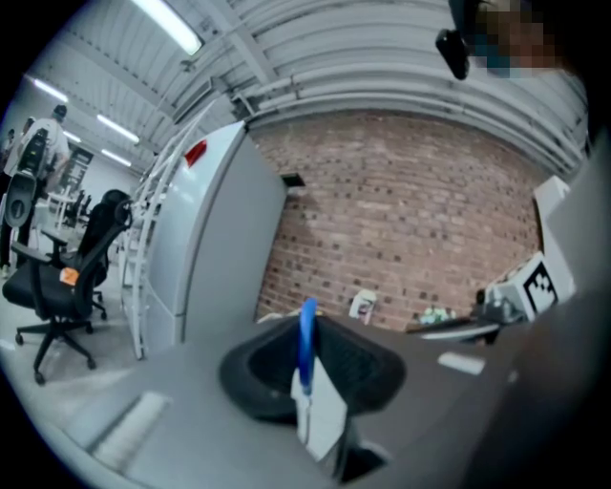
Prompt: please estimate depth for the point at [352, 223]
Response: 33.0 inches

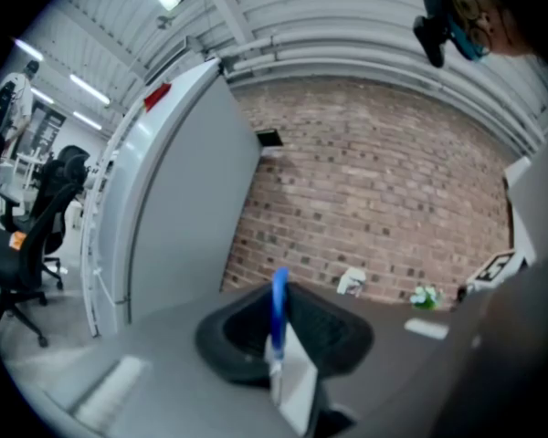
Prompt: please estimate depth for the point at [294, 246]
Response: 27.0 inches

